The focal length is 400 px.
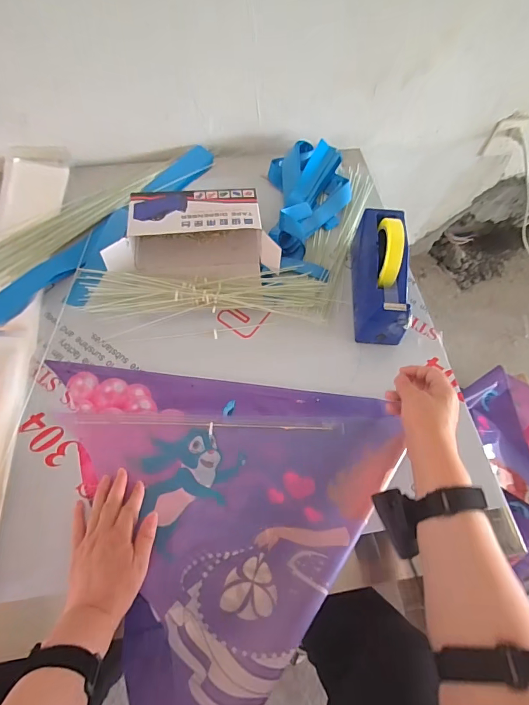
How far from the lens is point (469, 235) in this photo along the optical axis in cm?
136.7

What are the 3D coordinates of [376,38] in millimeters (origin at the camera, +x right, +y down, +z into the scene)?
(198, -555, 701)

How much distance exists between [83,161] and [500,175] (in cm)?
100.6

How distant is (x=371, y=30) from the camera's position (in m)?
0.69

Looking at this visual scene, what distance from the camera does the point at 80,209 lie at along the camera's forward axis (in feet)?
2.34

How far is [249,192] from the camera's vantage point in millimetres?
671

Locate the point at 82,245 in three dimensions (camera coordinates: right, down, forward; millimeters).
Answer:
(-315, -184, 687)

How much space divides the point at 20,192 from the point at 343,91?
0.63 m

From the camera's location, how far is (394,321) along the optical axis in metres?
0.58

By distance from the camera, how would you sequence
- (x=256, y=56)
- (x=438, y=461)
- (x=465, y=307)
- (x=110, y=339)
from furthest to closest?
(x=465, y=307)
(x=256, y=56)
(x=110, y=339)
(x=438, y=461)

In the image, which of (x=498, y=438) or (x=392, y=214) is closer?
(x=392, y=214)

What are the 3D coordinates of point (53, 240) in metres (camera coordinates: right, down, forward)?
(-0.361, -0.192, 0.680)

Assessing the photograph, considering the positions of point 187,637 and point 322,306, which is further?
point 322,306

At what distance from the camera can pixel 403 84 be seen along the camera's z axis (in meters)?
0.77

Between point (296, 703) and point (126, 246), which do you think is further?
point (296, 703)

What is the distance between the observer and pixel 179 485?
523 mm

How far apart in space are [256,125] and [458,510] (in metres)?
0.75

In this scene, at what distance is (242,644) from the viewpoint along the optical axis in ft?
1.46

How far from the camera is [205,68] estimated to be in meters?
0.71

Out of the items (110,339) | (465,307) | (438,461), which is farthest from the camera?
(465,307)

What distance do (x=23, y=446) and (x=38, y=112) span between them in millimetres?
576

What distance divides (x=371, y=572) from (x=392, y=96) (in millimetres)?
854

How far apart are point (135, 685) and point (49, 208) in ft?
2.37
